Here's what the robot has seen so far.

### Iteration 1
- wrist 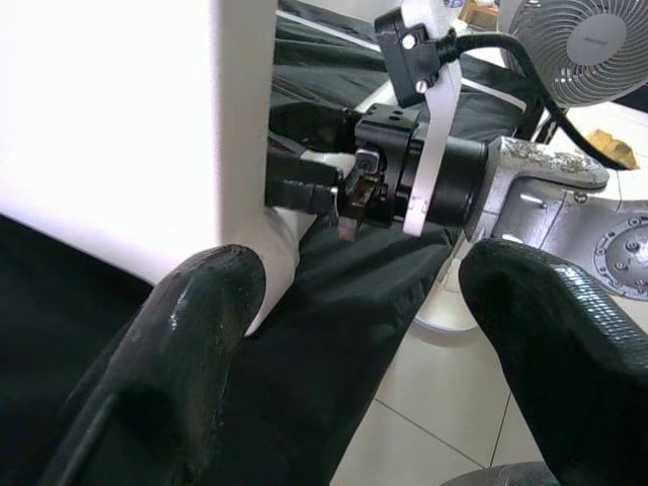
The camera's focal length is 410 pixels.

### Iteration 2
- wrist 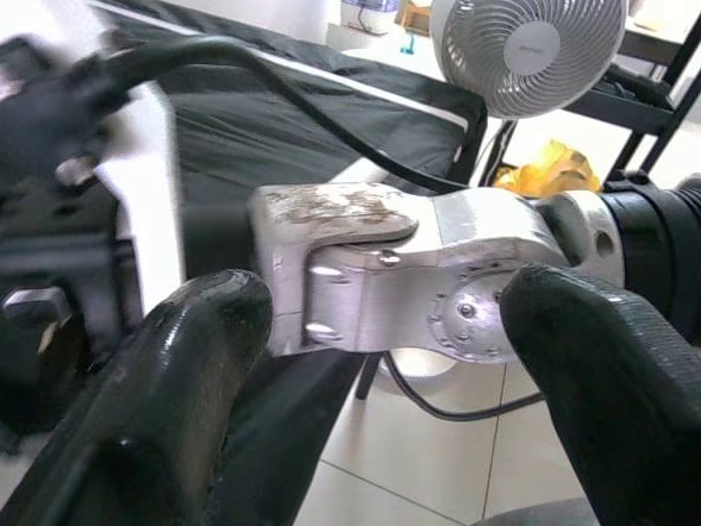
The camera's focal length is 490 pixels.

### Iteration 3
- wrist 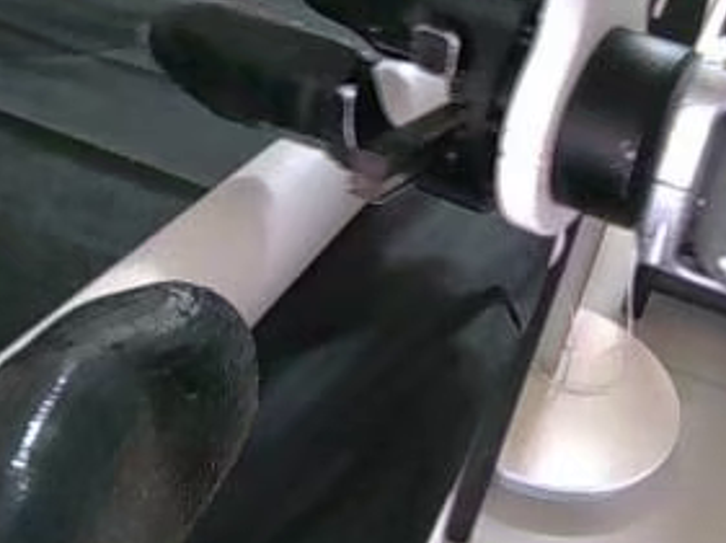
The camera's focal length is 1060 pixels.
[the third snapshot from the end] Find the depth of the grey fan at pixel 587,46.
Estimated at 65.9 centimeters.


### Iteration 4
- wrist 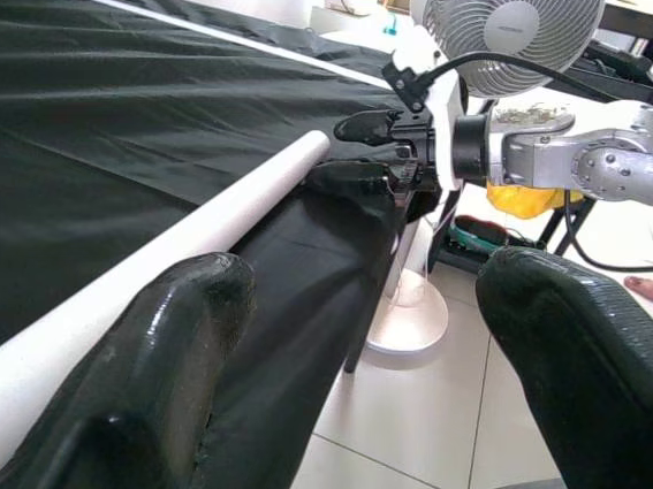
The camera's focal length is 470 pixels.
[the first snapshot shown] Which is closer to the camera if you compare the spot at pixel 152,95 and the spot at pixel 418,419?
The spot at pixel 152,95 sits closer.

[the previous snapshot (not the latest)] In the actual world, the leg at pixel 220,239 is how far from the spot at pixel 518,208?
About 7.5 centimeters.

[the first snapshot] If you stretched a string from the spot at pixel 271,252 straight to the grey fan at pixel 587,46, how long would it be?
About 69.8 centimeters apart.

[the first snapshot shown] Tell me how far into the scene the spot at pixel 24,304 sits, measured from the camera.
It's roughly 23.4 centimeters from the lens.

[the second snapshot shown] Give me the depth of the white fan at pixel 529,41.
Maybe 72.8 centimeters.

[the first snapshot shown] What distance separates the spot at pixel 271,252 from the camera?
24.4 centimeters.

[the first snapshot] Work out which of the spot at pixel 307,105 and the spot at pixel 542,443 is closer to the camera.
That's the spot at pixel 542,443.

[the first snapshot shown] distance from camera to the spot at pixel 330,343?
I'd say 24.1 centimeters.

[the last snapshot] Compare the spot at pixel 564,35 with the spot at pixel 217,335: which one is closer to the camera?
The spot at pixel 217,335 is nearer the lens.

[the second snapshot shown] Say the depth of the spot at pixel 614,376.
Close to 6.9 centimeters.

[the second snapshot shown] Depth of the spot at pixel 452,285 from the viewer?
I'd estimate 15.5 centimeters.

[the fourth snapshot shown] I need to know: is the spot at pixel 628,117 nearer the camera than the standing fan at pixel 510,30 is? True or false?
True.

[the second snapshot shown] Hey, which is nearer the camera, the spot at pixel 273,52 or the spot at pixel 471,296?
It looks like the spot at pixel 471,296 is nearer.

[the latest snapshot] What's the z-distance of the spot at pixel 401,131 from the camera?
Looks like 36.8 centimeters.

